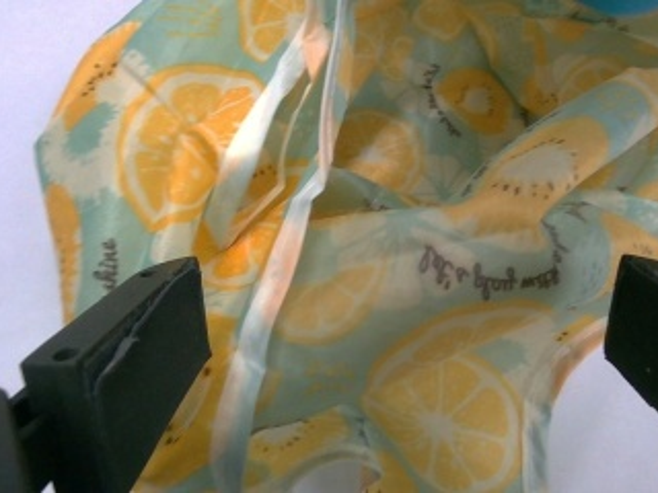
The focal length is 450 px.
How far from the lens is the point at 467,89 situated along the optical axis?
23.4 centimetres

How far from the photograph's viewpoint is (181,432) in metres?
0.090

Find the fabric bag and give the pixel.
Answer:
[441,206]

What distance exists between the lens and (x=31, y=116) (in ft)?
0.662

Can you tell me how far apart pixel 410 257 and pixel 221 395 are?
0.159 feet

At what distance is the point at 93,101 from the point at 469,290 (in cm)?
9.1

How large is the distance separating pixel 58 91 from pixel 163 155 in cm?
14.2

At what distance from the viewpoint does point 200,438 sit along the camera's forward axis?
3.61 inches

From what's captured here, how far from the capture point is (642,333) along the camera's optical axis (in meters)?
0.074

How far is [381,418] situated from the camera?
0.343 ft

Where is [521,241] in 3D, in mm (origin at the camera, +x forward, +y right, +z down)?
(97, 43, -1)

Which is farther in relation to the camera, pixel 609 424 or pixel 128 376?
pixel 609 424

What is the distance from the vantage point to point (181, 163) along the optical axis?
0.335ft

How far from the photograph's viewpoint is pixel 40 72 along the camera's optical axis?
0.686ft

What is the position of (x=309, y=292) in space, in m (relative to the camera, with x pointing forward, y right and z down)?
(0.103, -0.004, 0.011)

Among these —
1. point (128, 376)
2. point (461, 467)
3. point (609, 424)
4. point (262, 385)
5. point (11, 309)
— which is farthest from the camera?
point (609, 424)

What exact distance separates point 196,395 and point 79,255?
3.7 centimetres

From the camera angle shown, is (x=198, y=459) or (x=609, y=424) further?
(x=609, y=424)
